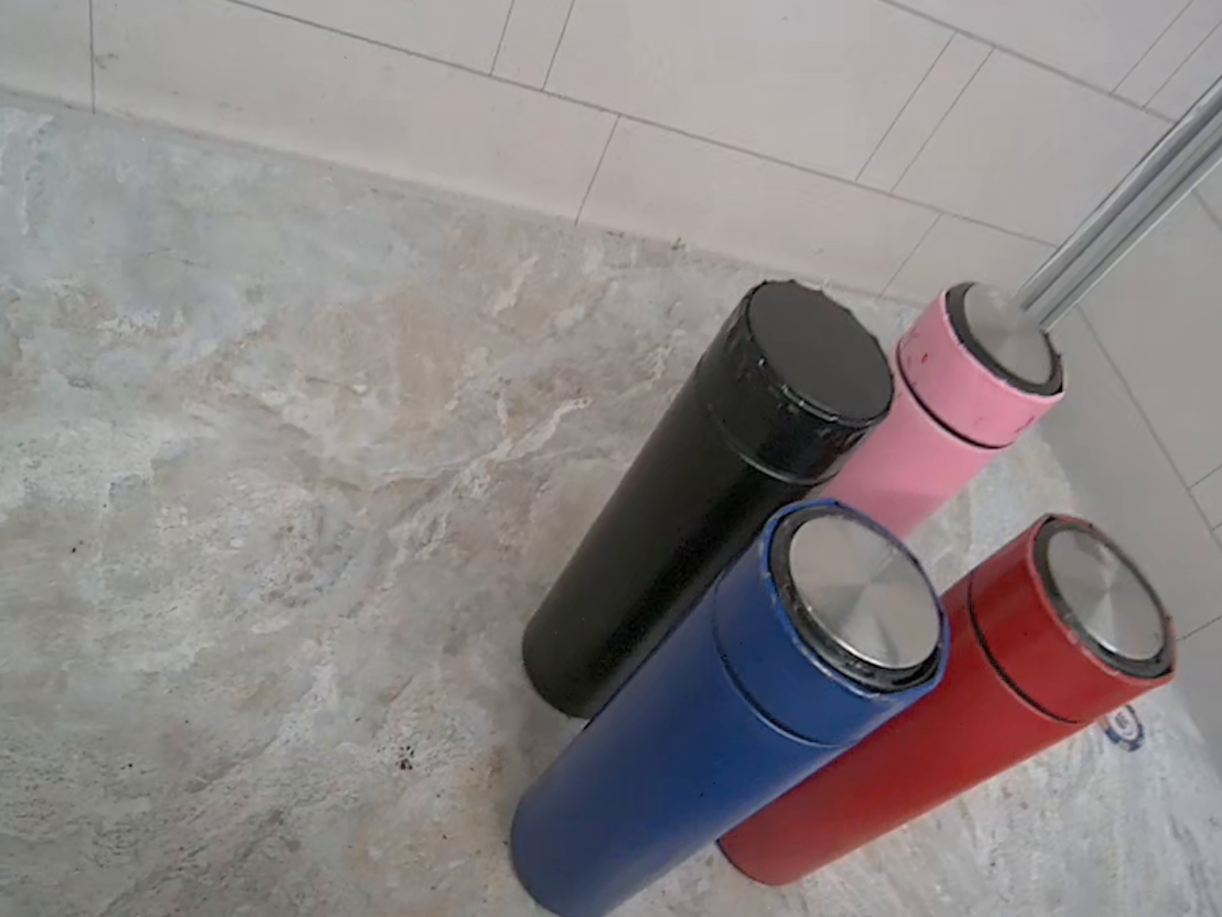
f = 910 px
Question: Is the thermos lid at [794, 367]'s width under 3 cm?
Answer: No

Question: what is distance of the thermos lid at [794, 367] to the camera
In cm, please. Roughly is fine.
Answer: The camera is 30 cm from the thermos lid at [794, 367].

